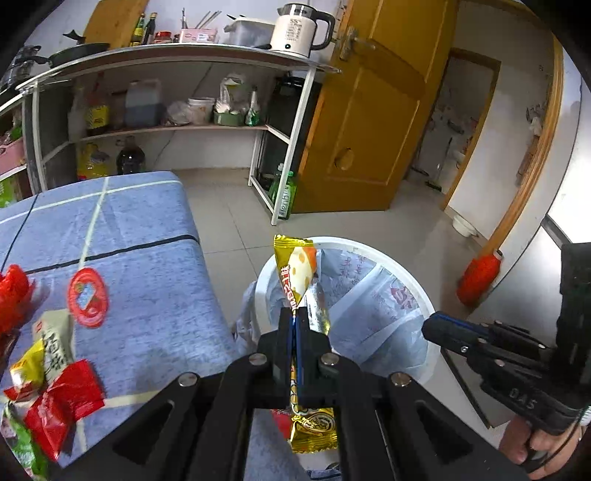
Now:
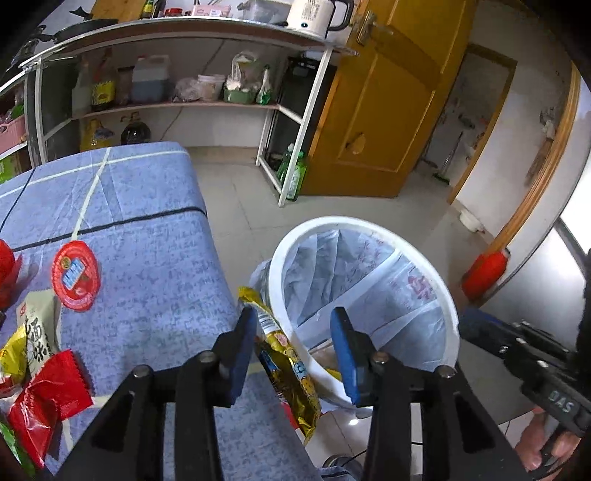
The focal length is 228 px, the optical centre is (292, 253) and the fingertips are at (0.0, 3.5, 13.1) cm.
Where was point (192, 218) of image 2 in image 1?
[187, 245]
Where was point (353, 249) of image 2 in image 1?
[336, 266]
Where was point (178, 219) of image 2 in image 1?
[174, 246]
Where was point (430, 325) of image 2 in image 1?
[413, 333]
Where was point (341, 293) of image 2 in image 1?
[328, 307]
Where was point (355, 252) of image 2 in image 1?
[338, 269]
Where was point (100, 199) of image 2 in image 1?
[103, 227]
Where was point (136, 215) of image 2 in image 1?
[137, 243]
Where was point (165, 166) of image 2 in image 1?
[160, 195]
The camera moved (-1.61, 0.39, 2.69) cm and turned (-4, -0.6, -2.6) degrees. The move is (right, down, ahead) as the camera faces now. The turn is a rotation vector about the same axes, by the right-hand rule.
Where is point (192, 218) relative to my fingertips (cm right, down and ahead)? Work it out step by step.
Match in image 1: (187, 245)
Lens distortion: small
With the camera's turn undone = (187, 245) rotated by (4, 0.6, 2.6) degrees = (190, 224)
Parallax in y = 224 - 218 = 6 px, too small to triangulate
Depth: about 19.7 cm
Right of the camera: about -9.3 cm
Down from the camera: about -3.3 cm
Offset = (right, down, depth) - fingertips = (-9.3, -3.3, 19.7) - (0.0, 3.5, 13.1) = (-9.3, -6.8, 6.6) cm
Would the fingertips close on that exact spot? no
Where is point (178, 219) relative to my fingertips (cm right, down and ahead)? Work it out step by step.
Match in image 1: (174, 246)
Lens distortion: too large to triangulate
Depth: about 19.2 cm
Right of the camera: about -10.7 cm
Down from the camera: about -3.2 cm
Offset = (right, down, depth) - fingertips = (-10.7, -3.2, 19.2) - (0.0, 3.5, 13.1) = (-10.7, -6.7, 6.1) cm
Would the fingertips close on that exact spot? no
